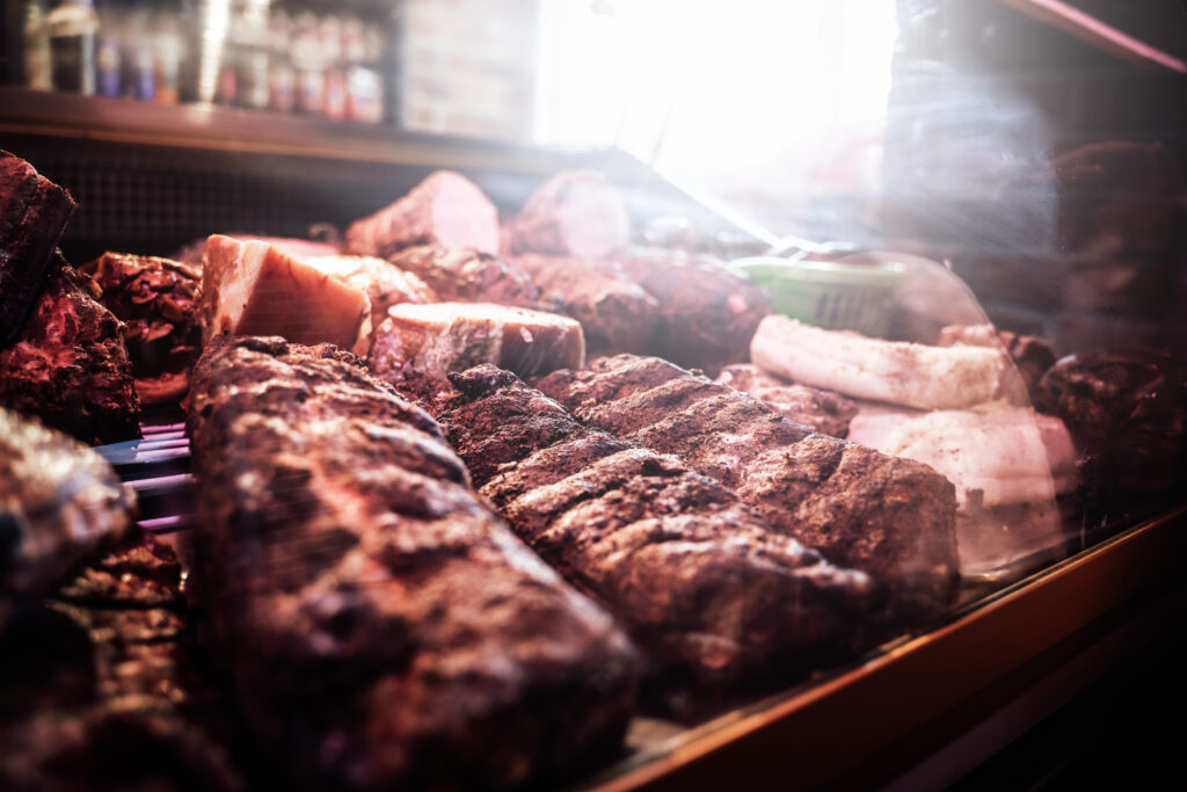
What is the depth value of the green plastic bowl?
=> 0.707 m
